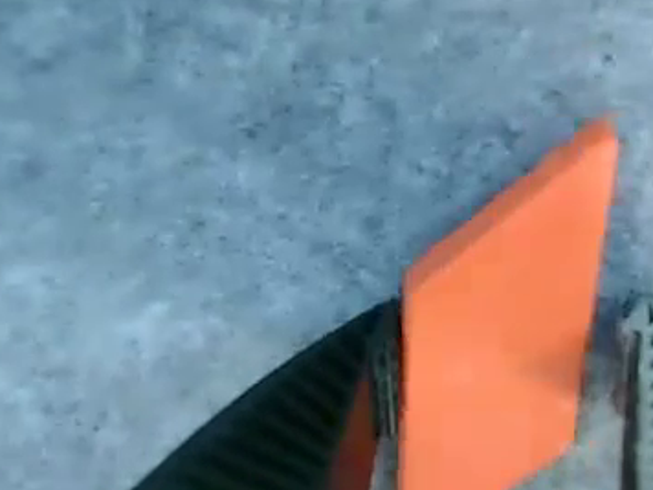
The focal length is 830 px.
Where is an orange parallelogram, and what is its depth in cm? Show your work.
Pixel: (498, 301)
Edge pixels: (402, 320), (586, 348)
Apparent size = sqrt((586 - 402)^2 + (348 - 320)^2) = 186 px
Physical size ≈ 2.6 cm
Distance = focal length * physical size / apparent size = 830 * 2.6 / 186 = 11.6 cm
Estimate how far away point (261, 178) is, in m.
0.109
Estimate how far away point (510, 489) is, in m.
0.133
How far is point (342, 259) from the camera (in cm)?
11.5
